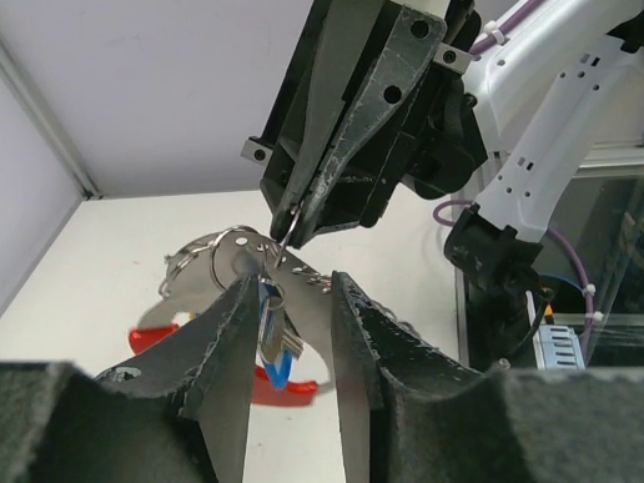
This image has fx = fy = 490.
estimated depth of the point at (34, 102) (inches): 33.3
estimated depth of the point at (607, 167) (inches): 29.0
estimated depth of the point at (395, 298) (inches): 25.3
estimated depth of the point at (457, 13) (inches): 11.1
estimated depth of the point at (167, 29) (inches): 27.8
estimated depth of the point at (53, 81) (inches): 32.3
